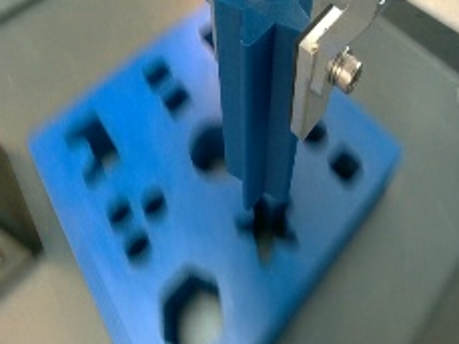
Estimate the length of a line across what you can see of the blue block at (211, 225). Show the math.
Actual size ≈ 24.1 cm
Edge pixels: (59, 114), (306, 295)
Size in pixels = √((306 - 59)² + (295 - 114)²) = 306 px
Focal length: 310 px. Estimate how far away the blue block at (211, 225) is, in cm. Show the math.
Distance = focal length · actual size / size in pixels = 310 · 24.1 / 306 = 24.4 cm
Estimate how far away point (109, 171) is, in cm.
25.2
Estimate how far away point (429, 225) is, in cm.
27.4
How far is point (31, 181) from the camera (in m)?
0.31
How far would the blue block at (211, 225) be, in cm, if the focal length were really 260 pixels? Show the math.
Distance = focal length · actual size / size in pixels = 260 · 24.1 / 306 = 20.5 cm
